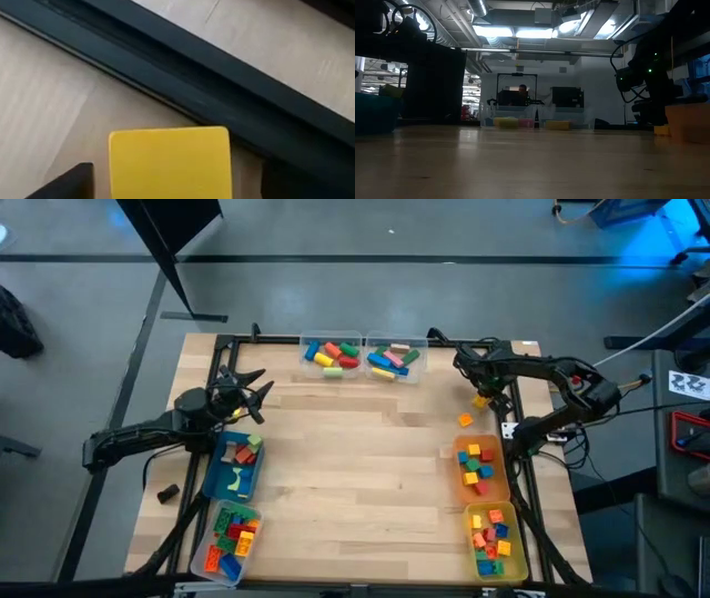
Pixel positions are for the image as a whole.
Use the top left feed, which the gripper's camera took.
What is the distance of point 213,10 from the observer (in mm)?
126

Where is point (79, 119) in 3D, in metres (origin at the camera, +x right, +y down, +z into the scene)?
(-0.032, 0.007, 0.119)

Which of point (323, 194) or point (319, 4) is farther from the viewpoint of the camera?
point (319, 4)

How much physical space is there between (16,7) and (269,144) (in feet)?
0.273

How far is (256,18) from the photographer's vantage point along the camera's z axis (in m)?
0.128

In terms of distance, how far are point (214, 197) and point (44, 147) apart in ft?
0.195

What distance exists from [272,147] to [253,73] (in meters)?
0.022

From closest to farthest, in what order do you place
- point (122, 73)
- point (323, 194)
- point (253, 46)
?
point (323, 194), point (122, 73), point (253, 46)

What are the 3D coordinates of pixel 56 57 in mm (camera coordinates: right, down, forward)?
(-40, -14, 119)

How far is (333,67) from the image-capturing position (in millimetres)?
130

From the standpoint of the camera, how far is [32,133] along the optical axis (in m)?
0.116

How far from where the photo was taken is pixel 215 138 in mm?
93

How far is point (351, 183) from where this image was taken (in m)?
0.109

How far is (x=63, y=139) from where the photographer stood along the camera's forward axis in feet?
0.384

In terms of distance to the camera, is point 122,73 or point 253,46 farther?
point 253,46

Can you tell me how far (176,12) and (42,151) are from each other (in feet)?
0.210

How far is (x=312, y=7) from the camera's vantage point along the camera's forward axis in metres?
0.131
